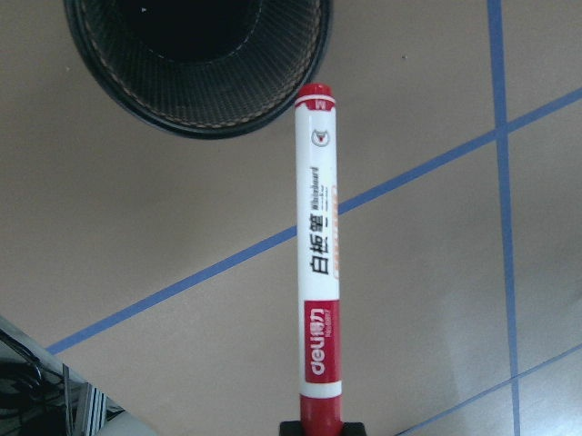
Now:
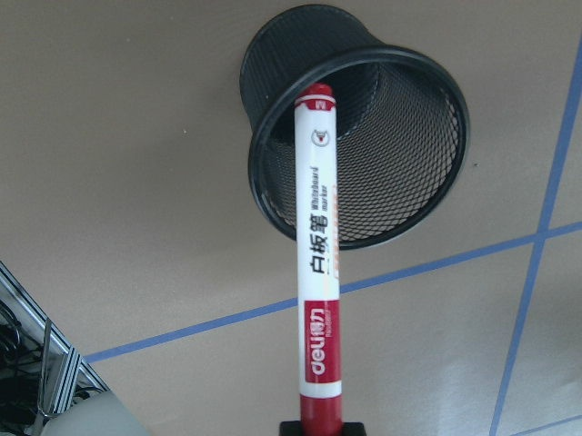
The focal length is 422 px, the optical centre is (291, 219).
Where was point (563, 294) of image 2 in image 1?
[546, 196]
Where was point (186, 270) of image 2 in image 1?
[126, 232]
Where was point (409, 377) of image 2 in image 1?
[404, 317]
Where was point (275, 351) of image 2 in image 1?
[250, 311]
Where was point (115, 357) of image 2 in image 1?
[82, 343]
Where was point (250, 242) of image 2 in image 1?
[185, 188]
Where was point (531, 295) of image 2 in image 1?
[511, 202]
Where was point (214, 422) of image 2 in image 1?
[209, 401]
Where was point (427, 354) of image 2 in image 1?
[416, 288]
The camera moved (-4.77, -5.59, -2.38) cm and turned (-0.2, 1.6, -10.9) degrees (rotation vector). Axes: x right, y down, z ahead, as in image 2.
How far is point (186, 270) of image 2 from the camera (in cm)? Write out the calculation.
Same point in image 1: (126, 232)
Lens distortion: small
Corrected for the turn = (126, 232) rotated by (0.2, -1.6, 10.9) degrees = (113, 198)
Disparity in x = 113 - 186 = -73 px
Pixels from centre = 113 - 291 = -178 px
Depth = (focal length * move right - pixels from centre * move ahead) / disparity = (422 * (-4.77) - (-178) * (-2.38)) / (-73) = (-2012.94 - 423.64) / (-73) = -2436.58 / (-73) = 33.4 cm
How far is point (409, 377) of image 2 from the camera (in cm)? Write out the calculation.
Same point in image 1: (404, 317)
Lens distortion: small
Corrected for the turn = (404, 317) rotated by (0.2, -1.6, 10.9) degrees = (371, 333)
Disparity in y = 333 - 377 = -44 px
Pixels from centre = 333 - 219 = 114 px
Depth = (focal length * move down - pixels from centre * move ahead) / disparity = (422 * (-5.59) - 114 * (-2.38)) / (-44) = (-2358.98 - (-271.32)) / (-44) = -2087.66 / (-44) = 47.4 cm
